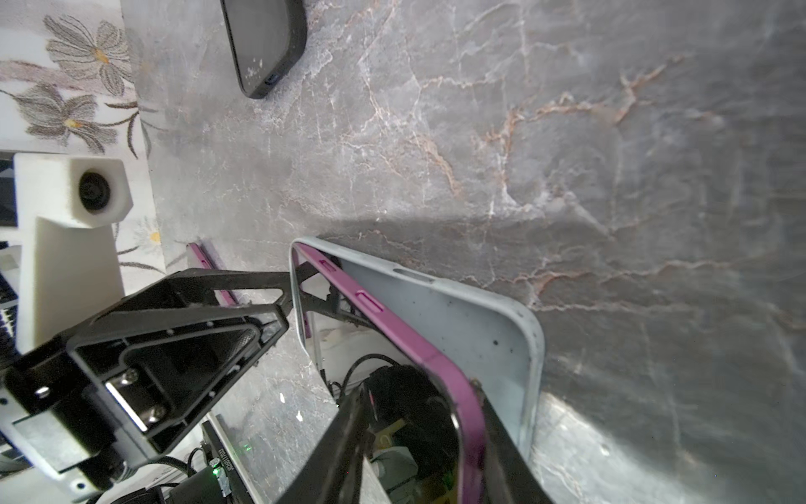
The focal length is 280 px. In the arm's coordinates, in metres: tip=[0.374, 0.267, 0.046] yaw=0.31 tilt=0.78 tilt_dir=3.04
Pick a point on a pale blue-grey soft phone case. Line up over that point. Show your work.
Pale blue-grey soft phone case: at (480, 322)
Going straight down, the gripper lands at: (459, 362)
Gap right in the image ~ 0.008 m
Gap up in the image ~ 0.019 m
Image right, in the arm's axes = (cos(yaw), sin(yaw)) = (cos(0.31), sin(0.31)) = (0.952, 0.305)
Image up, in the arm's axes = (-sin(yaw), cos(yaw)) = (-0.305, 0.952)
Move = gap right * image right + gap up * image up = 0.008 * (0.952, 0.305) + 0.019 * (-0.305, 0.952) = (0.002, 0.021) m
Target = tip + move = (0.374, 0.267) + (0.002, 0.021) = (0.376, 0.288) m
Length of the move = sqrt(0.002**2 + 0.021**2) = 0.021 m
Lined up before moving (within 0.02 m)? 0.021 >= 0.02, so no
